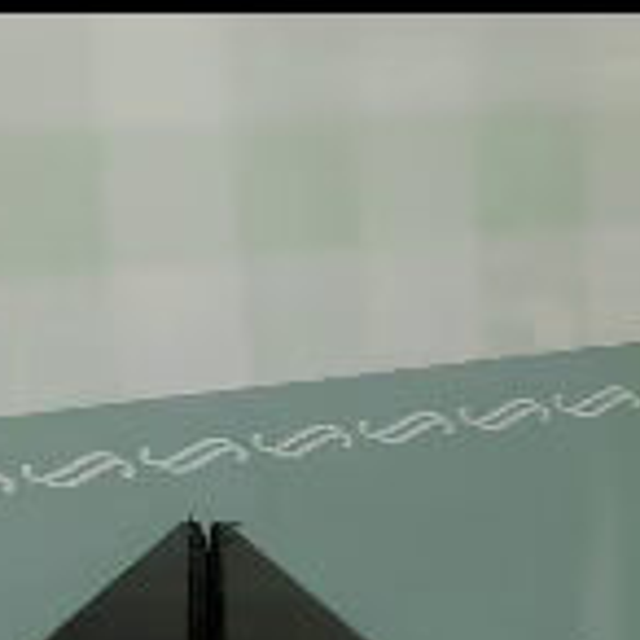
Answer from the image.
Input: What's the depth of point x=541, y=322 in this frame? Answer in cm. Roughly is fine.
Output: Approximately 36cm.
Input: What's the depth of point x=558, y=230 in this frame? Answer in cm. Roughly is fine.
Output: Approximately 36cm.
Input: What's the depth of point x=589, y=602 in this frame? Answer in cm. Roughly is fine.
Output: Approximately 37cm.
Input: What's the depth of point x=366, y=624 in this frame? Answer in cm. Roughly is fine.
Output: Approximately 34cm.
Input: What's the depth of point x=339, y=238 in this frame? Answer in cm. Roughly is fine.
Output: Approximately 33cm.
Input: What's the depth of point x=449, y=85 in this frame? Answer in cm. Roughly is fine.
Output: Approximately 34cm.
